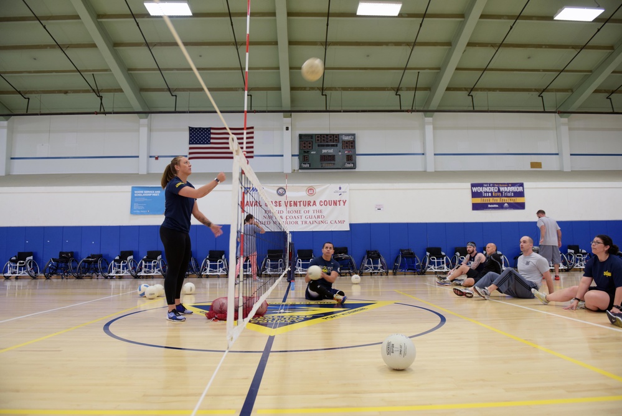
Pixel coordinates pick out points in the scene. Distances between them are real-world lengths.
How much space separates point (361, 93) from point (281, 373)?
1334cm

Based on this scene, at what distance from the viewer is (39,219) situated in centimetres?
1346

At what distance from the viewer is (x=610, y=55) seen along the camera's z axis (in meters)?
13.0

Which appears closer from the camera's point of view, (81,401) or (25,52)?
(81,401)

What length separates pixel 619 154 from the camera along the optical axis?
14930 mm

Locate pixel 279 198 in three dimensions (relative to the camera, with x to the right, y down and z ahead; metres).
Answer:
(-1.19, -0.38, 13.69)

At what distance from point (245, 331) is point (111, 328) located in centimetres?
166

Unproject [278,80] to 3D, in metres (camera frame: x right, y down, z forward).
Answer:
(-1.26, -4.89, 13.72)

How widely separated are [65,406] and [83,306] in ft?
15.5

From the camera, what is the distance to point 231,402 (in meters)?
2.08

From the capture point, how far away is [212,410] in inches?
77.5

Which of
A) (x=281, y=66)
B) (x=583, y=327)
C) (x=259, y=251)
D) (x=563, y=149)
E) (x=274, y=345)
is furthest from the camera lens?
(x=563, y=149)

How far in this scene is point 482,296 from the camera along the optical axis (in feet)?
20.8

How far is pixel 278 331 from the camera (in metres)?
3.97

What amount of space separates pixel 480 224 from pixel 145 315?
1269cm

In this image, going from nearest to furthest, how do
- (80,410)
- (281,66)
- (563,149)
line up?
(80,410) → (281,66) → (563,149)

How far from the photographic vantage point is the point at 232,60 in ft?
42.5

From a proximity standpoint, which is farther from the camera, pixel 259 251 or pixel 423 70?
pixel 423 70

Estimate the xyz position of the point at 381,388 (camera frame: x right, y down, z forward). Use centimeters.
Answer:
(46, 116, 230)

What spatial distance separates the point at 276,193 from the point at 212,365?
36.4ft

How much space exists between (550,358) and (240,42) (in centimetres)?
1248

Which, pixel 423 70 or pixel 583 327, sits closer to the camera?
pixel 583 327

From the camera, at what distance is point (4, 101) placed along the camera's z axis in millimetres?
14219
